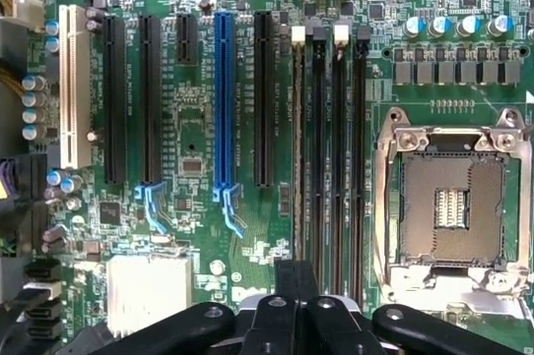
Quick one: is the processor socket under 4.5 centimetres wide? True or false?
False.

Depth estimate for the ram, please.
20.3 centimetres.

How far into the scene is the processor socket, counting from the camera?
19.8 centimetres.

